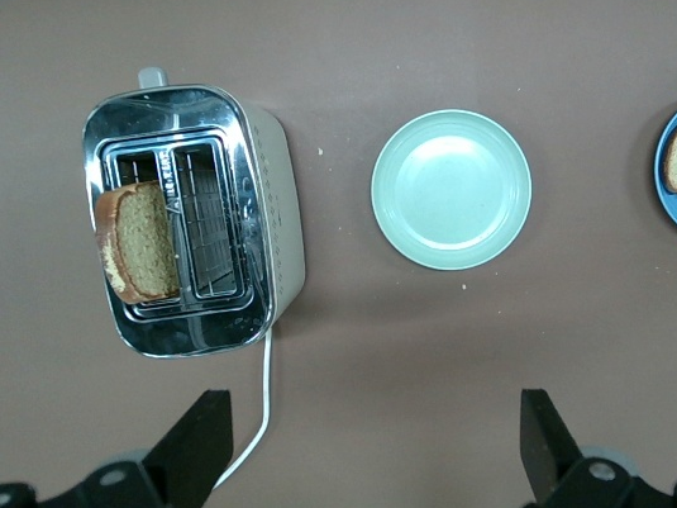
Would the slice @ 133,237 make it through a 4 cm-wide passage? No.
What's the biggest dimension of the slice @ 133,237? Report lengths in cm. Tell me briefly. close to 9.9 cm
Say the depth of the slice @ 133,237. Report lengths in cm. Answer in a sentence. It's 41.7 cm away.
